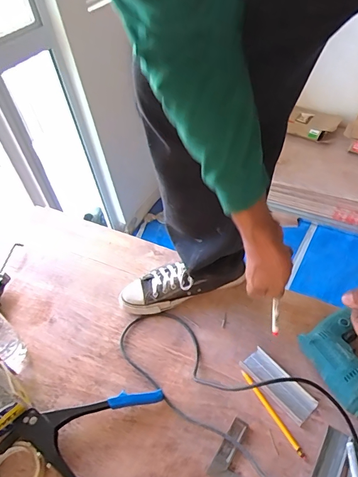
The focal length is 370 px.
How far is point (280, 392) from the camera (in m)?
0.669
